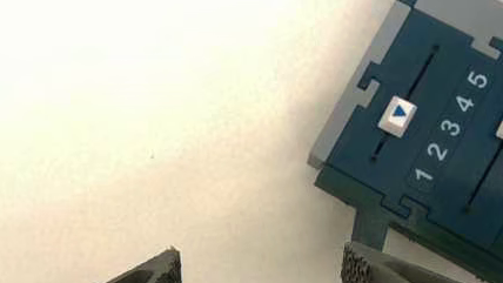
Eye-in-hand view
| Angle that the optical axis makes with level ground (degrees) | 81 |
